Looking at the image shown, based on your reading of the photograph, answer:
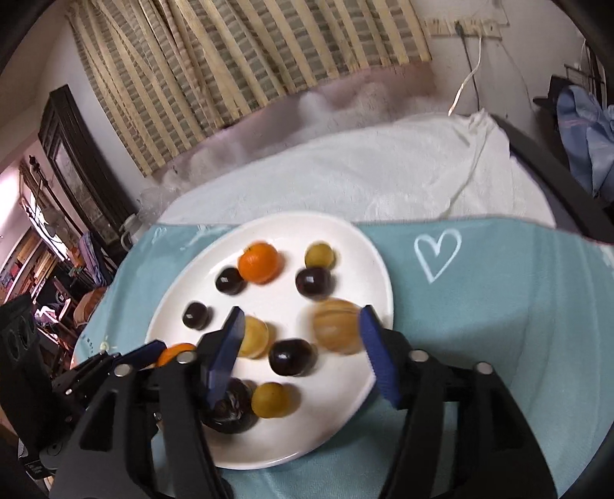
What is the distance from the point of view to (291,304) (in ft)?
0.695

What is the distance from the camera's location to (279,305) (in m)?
0.216

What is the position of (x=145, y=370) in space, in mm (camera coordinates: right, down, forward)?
(-61, 46, 68)

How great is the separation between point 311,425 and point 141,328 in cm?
30.2

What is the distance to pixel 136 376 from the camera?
0.060 m

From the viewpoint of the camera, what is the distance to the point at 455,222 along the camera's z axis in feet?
0.580

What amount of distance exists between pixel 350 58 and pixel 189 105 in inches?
25.54

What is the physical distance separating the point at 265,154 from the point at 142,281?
807 mm

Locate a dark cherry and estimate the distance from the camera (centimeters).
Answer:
[292, 357], 14.7 centimeters

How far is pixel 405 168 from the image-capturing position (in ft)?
0.933

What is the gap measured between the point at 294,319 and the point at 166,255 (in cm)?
33.2

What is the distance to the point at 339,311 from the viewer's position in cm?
15.3

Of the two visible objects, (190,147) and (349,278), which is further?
(190,147)

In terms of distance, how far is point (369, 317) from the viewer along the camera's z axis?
10.5 centimetres

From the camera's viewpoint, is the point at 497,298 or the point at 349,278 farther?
the point at 349,278

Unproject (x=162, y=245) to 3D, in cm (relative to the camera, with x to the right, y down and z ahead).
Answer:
(-31.5, -1.3, 45.7)

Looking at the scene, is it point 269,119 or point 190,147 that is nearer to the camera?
point 269,119

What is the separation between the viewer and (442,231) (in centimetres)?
18.0
